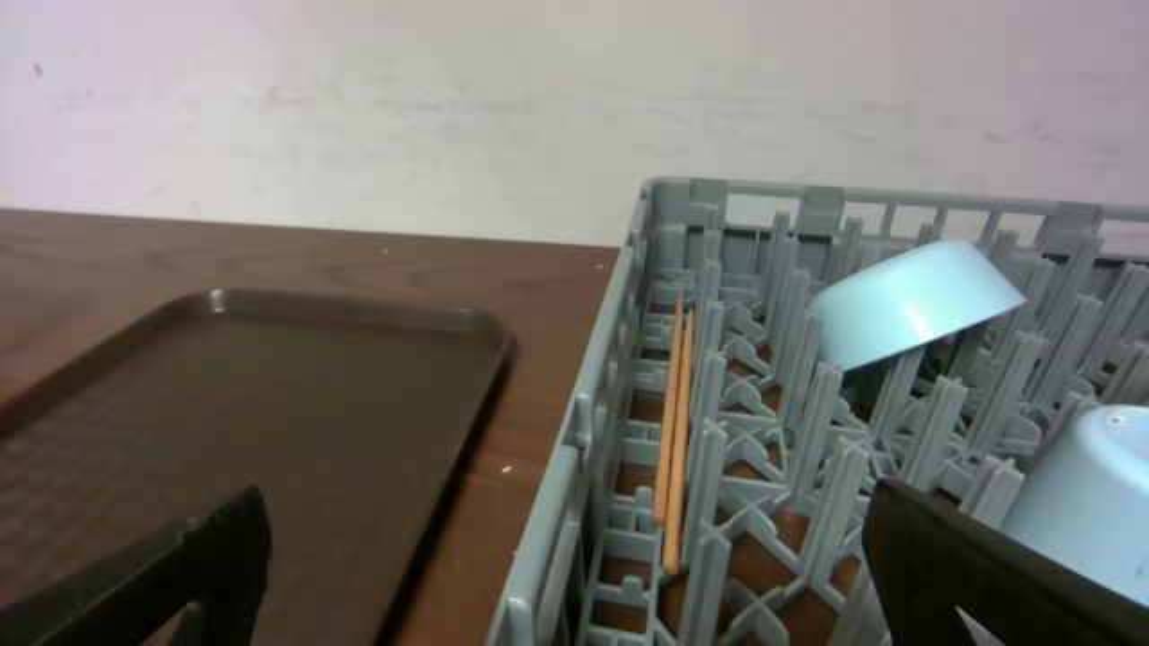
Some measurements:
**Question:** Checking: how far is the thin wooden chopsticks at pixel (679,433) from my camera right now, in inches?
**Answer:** 13.0 inches

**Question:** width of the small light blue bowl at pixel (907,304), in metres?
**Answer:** 0.050 metres

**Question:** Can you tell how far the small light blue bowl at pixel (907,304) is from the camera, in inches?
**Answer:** 11.8 inches

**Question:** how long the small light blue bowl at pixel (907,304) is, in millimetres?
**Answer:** 105 millimetres

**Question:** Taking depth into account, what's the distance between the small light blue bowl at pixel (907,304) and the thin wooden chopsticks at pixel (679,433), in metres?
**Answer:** 0.138 metres

